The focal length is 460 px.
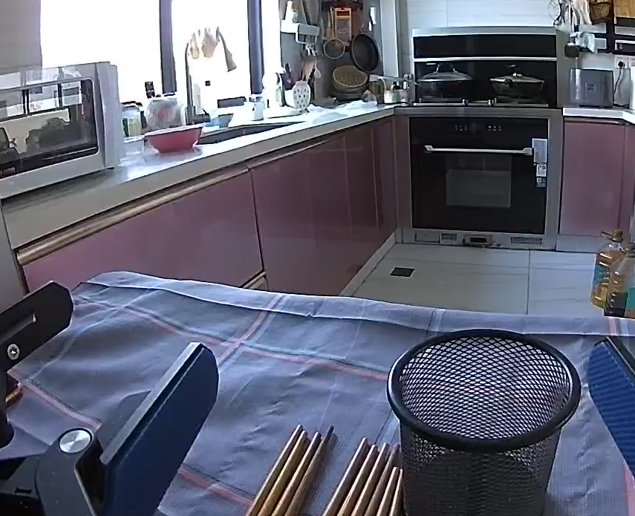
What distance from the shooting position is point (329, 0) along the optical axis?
260.2 centimetres

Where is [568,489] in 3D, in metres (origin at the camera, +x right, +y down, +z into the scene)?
(0.141, 0.144, 0.217)

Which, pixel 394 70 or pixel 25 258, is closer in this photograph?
pixel 25 258

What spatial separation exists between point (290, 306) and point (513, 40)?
2.568 meters

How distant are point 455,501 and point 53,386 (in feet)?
1.184

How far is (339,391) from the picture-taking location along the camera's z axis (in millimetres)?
346

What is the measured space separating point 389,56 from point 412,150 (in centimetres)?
78.9

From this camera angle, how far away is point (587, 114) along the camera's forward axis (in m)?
1.912

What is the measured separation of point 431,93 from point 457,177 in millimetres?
517

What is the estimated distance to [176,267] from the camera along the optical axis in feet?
3.254

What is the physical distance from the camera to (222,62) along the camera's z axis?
1.515m

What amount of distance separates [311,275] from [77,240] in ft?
3.298

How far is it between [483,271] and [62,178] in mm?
1906

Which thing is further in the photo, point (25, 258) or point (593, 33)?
point (593, 33)

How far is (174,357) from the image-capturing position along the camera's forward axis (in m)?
0.410

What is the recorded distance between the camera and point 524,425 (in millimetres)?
202

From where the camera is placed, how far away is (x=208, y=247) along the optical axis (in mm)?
1096

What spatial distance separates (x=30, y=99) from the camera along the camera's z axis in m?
0.759

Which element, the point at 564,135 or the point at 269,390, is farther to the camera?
the point at 564,135

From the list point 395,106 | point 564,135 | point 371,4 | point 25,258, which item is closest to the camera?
point 25,258

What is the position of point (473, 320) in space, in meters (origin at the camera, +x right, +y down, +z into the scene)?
(0.140, 0.058, 0.395)

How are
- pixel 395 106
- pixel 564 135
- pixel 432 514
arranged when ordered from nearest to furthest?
pixel 432 514, pixel 564 135, pixel 395 106

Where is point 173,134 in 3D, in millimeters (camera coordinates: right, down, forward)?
(-409, -331, 1191)
